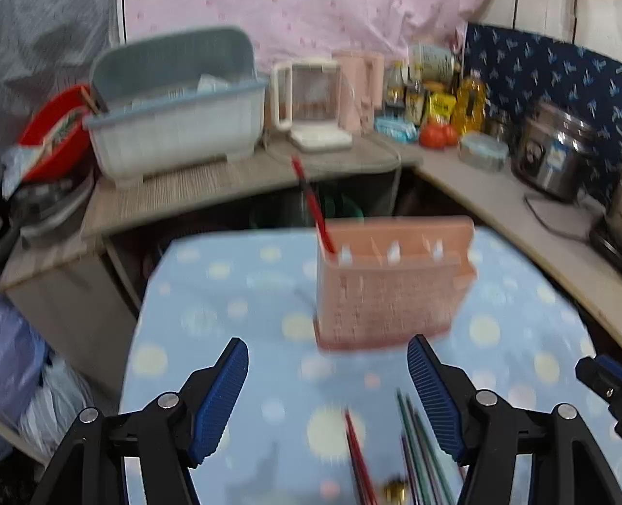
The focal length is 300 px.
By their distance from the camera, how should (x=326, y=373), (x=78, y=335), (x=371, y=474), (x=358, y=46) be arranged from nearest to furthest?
(x=371, y=474)
(x=326, y=373)
(x=78, y=335)
(x=358, y=46)

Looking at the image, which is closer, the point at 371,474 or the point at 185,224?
the point at 371,474

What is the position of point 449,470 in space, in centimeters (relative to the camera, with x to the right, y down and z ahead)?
(14.2, 22.8, 22.4)

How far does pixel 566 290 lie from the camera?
421mm

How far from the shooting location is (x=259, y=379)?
0.318 m

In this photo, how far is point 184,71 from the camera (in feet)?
2.025

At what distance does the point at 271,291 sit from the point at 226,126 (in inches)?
14.62

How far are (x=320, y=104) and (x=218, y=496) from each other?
88.0 cm

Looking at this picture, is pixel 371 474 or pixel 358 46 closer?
pixel 371 474

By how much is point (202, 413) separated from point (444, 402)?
0.070 m

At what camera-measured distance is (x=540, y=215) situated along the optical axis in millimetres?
576

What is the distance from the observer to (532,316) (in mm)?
383

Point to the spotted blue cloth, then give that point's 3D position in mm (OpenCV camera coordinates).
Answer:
[209,315], at (-141, 86, 388)

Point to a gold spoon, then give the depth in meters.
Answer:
[397,492], 0.208 meters

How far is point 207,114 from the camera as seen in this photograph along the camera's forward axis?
528 mm

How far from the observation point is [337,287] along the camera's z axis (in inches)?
11.11

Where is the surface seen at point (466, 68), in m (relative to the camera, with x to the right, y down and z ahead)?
(0.679, -0.834, 1.012)

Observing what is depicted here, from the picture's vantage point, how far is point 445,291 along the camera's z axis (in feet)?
0.999

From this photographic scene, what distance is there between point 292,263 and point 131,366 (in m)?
0.288

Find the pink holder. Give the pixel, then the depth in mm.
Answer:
[387, 286], 284 mm
